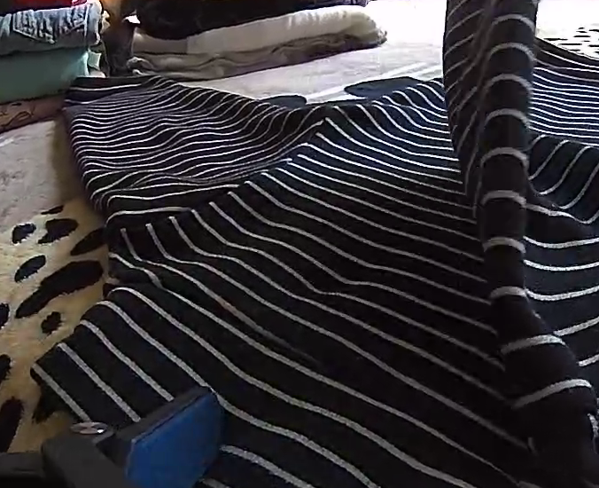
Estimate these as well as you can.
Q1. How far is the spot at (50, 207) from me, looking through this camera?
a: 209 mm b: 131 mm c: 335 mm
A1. c

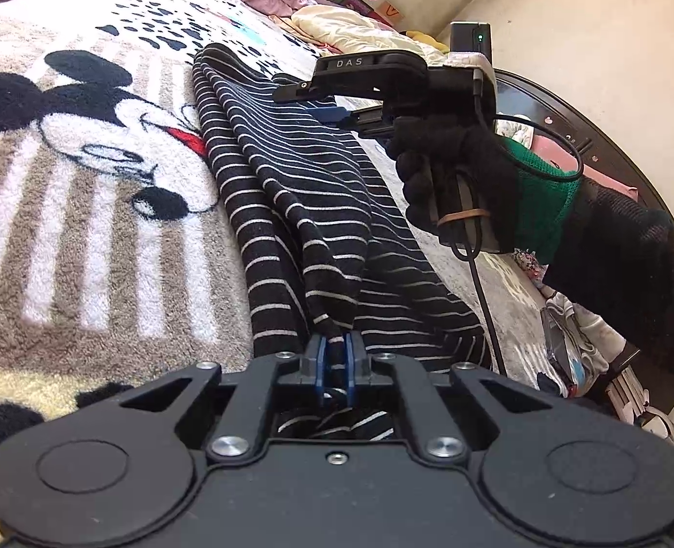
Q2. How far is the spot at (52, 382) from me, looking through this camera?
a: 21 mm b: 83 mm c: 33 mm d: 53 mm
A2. b

